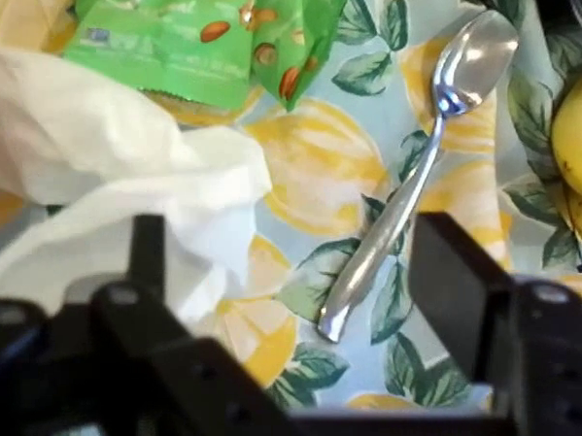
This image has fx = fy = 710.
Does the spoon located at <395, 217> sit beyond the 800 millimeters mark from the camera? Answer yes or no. No
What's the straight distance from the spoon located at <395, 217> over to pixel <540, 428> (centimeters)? About 29.3 centimeters apart.
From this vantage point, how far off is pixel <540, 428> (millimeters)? Depth: 91 millimeters.
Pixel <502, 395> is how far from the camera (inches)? 4.9 inches, roughly.
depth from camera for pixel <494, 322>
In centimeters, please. I'd say 14.0 centimeters.
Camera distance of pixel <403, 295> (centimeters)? Close to 38.8 centimeters.
